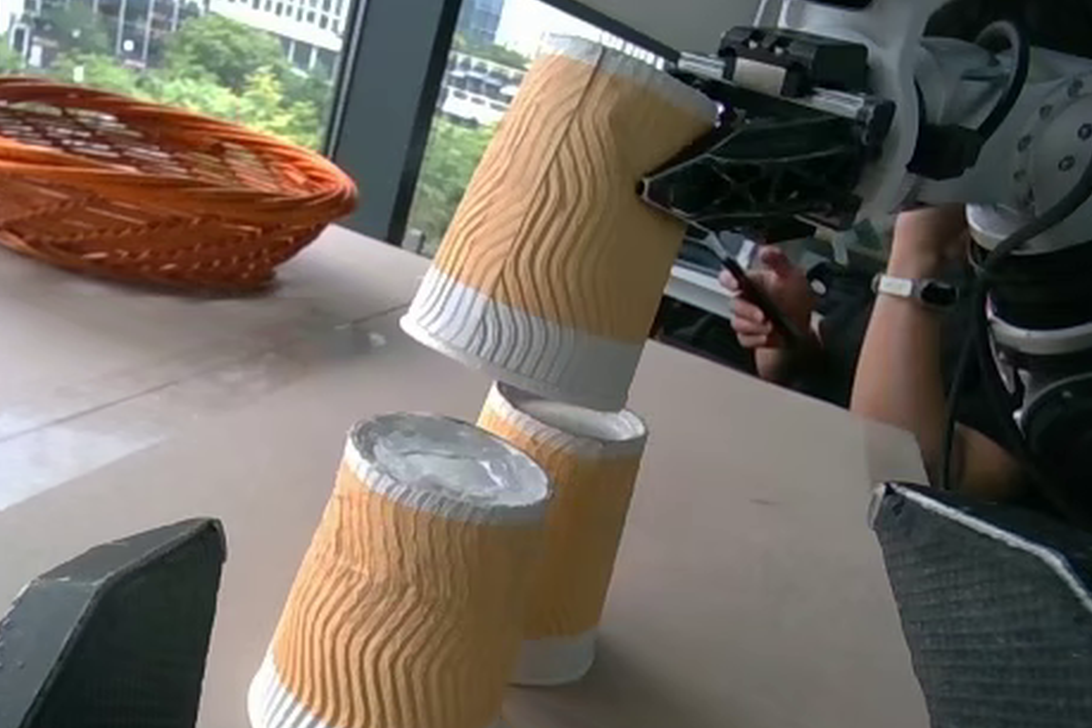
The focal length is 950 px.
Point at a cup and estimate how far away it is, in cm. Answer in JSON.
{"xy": [381, 683], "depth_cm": 23.1}
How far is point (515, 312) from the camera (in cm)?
25.3
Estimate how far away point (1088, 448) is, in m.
0.41
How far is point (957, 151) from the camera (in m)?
0.30
